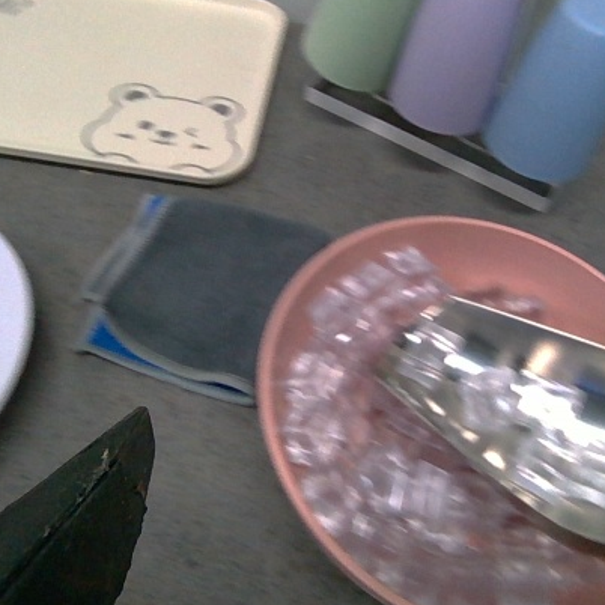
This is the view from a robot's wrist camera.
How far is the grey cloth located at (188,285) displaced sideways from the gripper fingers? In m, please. Close to 0.101 metres left.
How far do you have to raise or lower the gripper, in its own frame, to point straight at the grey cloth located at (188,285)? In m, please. Move the gripper 0.114 metres down.
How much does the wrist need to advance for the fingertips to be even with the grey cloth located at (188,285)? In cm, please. 24.6 centimetres.
